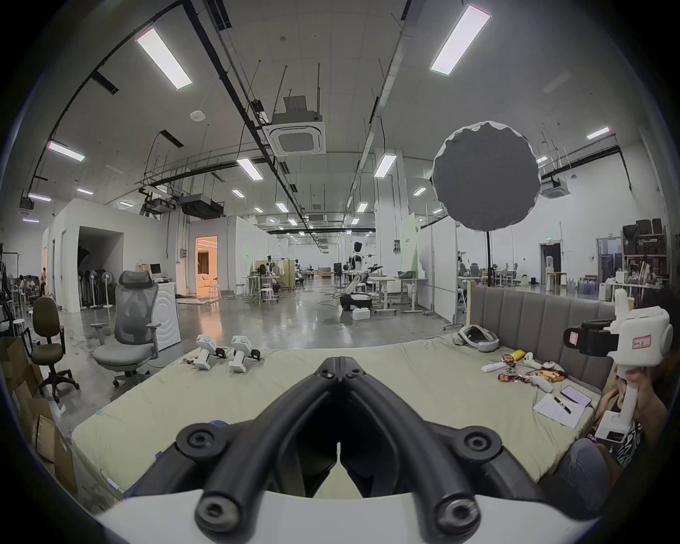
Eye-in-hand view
Please compare the spot at pixel (449, 194) and the spot at pixel (333, 144) and say which is nearer to the camera.
Answer:
spot at pixel (449, 194)
What is the direct line distance between the spot at pixel (420, 186) and the spot at pixel (199, 149), in meters? Leave out the unit.
Answer:
8.43
How far is the spot at pixel (199, 149) from me, looking through this camera, in meters? Leave out the unit.
Answer:
4.82
Is the camera more than 2 m away from the spot at pixel (386, 372)? Return a boolean.
Answer:
False
